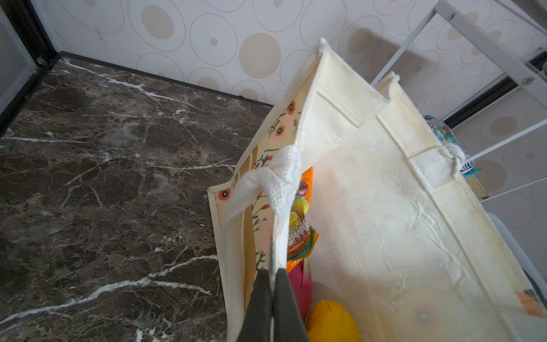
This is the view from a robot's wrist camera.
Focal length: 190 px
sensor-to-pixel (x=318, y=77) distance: 5.3 in
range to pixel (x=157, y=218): 12.0 in
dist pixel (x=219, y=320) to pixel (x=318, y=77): 12.3 in
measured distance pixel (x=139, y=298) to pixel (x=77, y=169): 8.3 in
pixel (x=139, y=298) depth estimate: 9.9 in
